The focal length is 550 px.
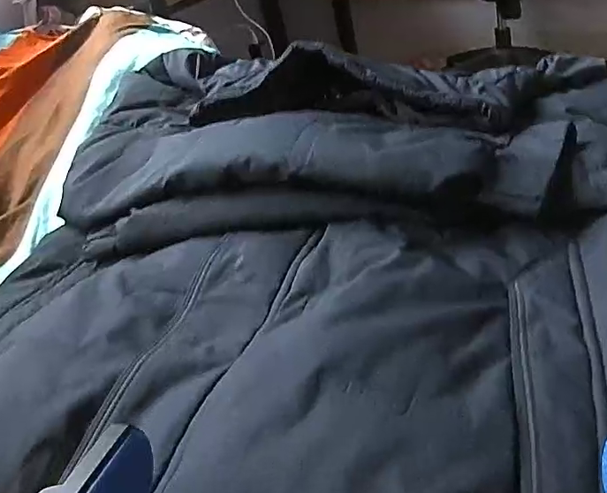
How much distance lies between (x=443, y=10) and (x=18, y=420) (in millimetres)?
1895

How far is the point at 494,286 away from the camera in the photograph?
0.27 metres

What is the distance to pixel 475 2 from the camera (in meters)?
1.70

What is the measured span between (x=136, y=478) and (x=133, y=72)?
0.58 metres

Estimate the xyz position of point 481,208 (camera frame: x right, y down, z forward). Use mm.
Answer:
(101, -23, 301)

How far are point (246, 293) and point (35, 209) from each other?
36.8 cm

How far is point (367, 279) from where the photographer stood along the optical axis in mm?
267

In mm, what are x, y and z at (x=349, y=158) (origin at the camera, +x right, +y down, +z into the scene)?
(26, -51, 311)

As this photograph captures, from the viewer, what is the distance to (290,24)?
6.672 feet

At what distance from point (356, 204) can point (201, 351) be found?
124 mm

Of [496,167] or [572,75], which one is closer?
[496,167]

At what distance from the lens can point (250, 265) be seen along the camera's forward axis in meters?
0.32

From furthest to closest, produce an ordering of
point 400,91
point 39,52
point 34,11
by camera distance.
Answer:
point 34,11
point 39,52
point 400,91

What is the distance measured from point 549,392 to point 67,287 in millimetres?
320

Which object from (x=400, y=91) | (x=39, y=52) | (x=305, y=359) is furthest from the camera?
(x=39, y=52)

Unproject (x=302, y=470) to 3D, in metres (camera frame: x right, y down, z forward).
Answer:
(-0.002, 0.078, 0.180)

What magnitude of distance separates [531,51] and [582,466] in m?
1.63

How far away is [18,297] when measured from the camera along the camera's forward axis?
0.38 m

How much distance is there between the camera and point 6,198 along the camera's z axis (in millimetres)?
600

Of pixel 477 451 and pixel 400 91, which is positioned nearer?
pixel 477 451

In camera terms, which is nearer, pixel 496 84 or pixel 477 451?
pixel 477 451

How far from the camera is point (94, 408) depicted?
0.25m

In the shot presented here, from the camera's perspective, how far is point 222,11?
1.76 meters
